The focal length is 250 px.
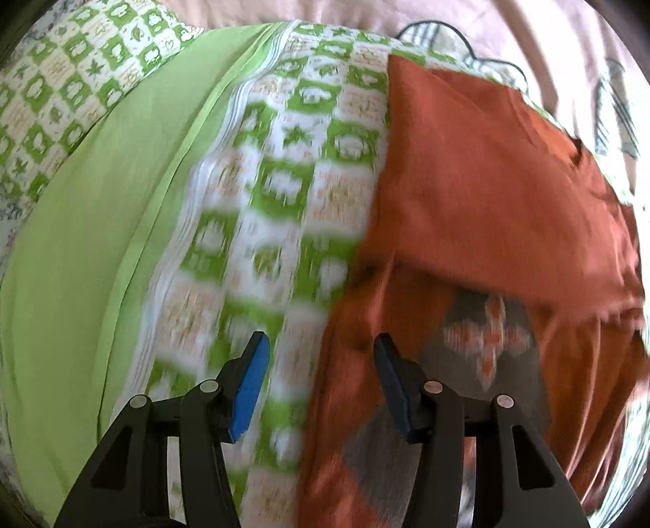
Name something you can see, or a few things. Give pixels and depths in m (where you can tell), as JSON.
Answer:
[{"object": "rust-orange garment", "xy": [491, 194], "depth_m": 0.150}, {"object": "green-and-white checked bedcover", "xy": [285, 181], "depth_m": 0.159}, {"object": "plain light-green sheet", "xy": [92, 243]}]

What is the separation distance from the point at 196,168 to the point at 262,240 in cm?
8.1

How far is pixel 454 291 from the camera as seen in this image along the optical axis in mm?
138

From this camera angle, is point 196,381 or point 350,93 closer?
point 196,381

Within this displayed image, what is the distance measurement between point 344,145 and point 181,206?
0.401 feet

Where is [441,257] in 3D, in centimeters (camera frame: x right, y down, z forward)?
(6.5, -0.4, 13.2)

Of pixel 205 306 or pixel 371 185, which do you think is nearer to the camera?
pixel 205 306

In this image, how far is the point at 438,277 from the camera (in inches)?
5.35

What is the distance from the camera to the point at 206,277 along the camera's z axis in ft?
0.455

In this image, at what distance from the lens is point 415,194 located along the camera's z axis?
0.141m

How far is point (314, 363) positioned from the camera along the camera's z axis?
5.05 inches

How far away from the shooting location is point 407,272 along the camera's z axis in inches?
5.45

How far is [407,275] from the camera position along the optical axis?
0.139m

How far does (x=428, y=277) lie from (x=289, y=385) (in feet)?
0.321

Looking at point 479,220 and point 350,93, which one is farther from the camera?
point 350,93

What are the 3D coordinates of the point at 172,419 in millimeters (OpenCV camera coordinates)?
(-49, 50, 60)

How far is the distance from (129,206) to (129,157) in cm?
5.8

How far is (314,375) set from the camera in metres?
0.126
